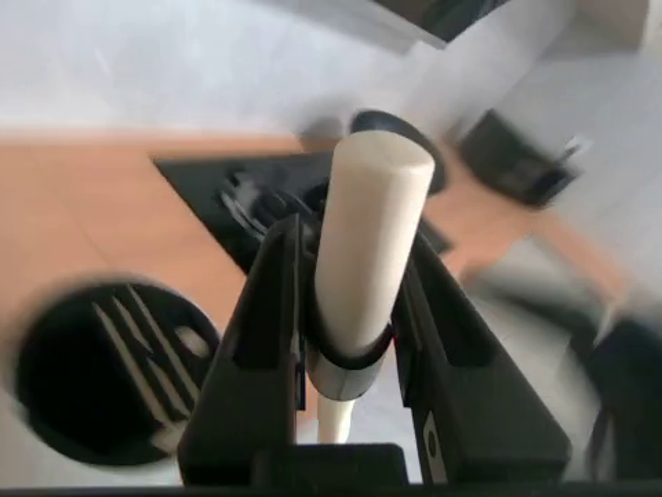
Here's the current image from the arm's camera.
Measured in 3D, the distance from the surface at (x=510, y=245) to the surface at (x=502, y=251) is 9 cm.
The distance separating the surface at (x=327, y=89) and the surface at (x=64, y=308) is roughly 100 cm.
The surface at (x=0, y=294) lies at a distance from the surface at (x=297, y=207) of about 52 cm.
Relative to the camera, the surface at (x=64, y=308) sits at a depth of 27 cm.
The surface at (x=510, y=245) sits 143 cm from the camera.
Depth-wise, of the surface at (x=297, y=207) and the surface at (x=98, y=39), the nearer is the surface at (x=98, y=39).
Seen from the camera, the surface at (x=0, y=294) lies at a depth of 44 cm.
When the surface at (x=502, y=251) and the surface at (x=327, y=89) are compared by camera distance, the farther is the surface at (x=502, y=251).
